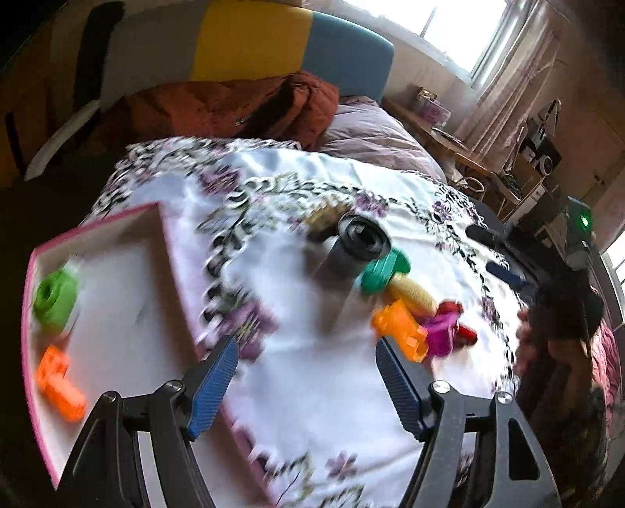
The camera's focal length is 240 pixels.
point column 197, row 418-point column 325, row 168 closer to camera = point column 197, row 418
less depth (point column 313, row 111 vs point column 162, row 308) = point column 162, row 308
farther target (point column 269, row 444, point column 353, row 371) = point column 353, row 371
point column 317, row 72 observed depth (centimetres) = 64.6
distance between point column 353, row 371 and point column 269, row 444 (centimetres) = 10.3
